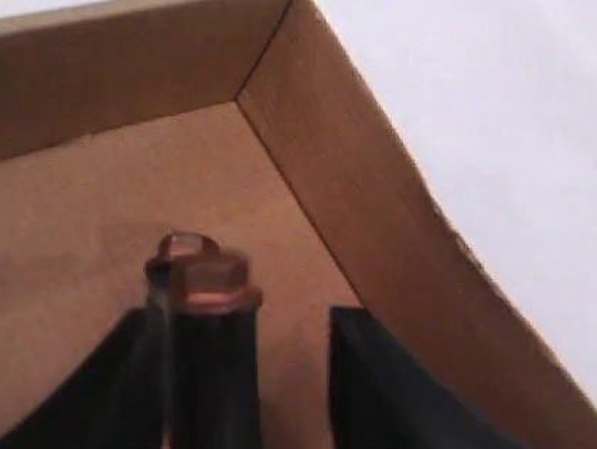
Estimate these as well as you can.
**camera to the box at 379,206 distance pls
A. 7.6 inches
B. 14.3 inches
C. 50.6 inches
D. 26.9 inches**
A

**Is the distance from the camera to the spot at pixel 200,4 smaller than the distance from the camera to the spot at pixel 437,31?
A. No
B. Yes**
B

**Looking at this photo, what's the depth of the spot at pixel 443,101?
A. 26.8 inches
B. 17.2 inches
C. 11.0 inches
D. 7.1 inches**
C

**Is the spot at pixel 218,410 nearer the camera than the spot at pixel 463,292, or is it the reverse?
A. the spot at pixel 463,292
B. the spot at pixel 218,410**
B

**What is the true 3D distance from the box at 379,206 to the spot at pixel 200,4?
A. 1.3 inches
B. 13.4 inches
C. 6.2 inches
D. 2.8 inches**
D

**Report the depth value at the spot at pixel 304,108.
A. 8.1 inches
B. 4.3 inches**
A

